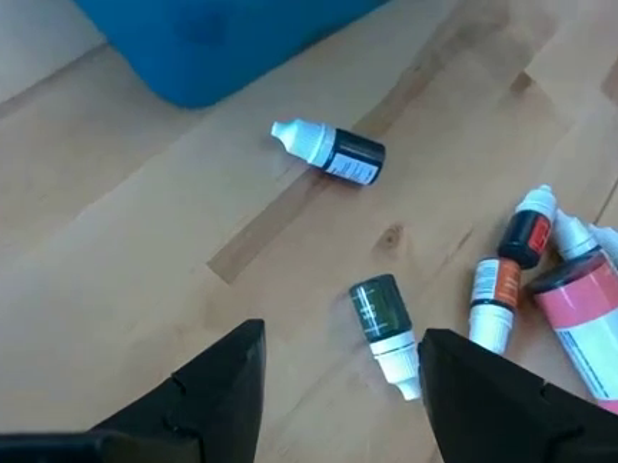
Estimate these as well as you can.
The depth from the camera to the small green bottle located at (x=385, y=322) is 17.7 centimetres.
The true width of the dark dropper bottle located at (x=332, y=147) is 1.8 centimetres.
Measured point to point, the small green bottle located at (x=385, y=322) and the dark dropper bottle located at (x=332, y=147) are 7.4 centimetres apart.
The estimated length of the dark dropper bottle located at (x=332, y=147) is 4.9 centimetres.
